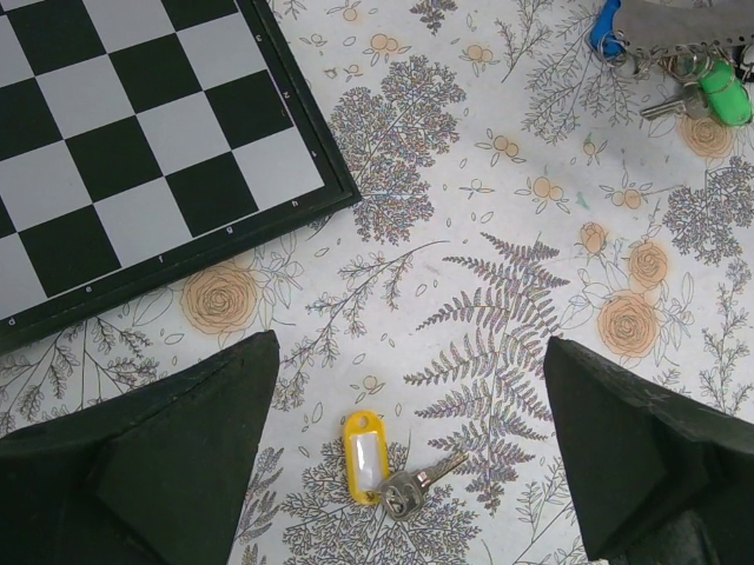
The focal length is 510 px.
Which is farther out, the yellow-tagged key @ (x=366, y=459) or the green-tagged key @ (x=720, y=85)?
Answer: green-tagged key
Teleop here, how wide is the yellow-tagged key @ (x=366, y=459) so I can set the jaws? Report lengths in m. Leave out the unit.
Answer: 0.022
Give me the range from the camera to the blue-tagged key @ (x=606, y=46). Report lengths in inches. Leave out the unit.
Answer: 12.9
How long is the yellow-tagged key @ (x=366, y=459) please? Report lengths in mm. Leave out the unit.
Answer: 49
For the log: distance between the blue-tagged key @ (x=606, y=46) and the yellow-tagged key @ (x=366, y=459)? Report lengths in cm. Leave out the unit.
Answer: 29.6
